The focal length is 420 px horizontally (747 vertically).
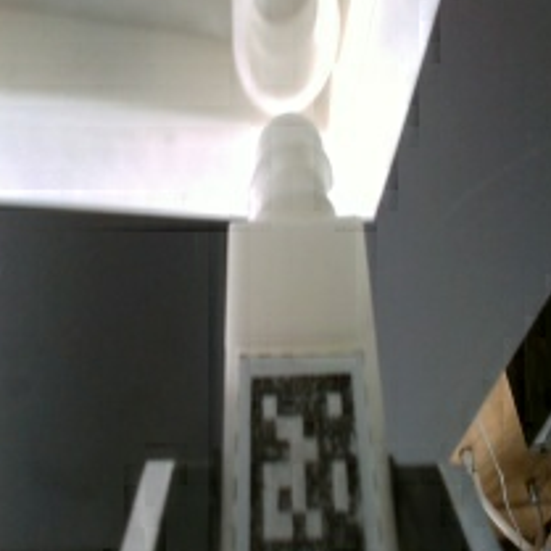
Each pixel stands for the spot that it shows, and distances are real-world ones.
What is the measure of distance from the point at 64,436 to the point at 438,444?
28.8 centimetres

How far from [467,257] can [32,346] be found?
25.0 cm

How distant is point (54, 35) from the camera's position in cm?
13.8

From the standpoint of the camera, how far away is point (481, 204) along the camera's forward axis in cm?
22.3

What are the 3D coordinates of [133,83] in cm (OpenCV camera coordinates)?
(-4.7, -3.6, 13.7)

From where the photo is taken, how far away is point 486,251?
0.24m

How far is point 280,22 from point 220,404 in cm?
18.0

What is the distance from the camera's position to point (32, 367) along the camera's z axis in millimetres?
245

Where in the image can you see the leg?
(304,349)

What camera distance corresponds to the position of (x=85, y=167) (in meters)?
0.15

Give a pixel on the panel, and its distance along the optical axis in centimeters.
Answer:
(109, 112), 13.8 centimeters

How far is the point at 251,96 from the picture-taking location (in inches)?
5.56

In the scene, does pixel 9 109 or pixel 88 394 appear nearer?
pixel 9 109

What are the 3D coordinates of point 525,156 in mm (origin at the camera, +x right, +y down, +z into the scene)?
(126, -34, 210)

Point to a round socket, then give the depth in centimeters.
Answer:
(286,32), 13.9 centimeters

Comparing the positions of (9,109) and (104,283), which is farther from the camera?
(104,283)

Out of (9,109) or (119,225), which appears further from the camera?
(119,225)

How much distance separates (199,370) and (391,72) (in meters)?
0.17

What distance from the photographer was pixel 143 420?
28.4cm

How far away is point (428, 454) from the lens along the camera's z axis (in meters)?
0.36
